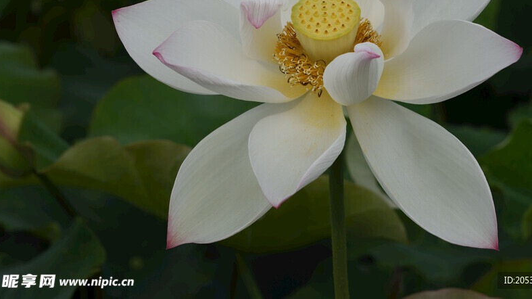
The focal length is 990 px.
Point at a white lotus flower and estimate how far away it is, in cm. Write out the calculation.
Position in the image: (315, 26)
Opposite edges: (152, 75), (512, 42)
Size in pixels = √((512 − 152)² + (75 − 42)²) = 362 px
Real size ≈ 16.8 cm
Distance from the camera = focal length × real size ÷ size in pixels = 990 × 16.8 ÷ 362 = 45.9 cm
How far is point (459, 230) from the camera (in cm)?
42.9
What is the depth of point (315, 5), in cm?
46.7
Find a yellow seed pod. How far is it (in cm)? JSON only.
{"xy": [326, 24], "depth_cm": 45.7}
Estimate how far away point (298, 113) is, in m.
0.458
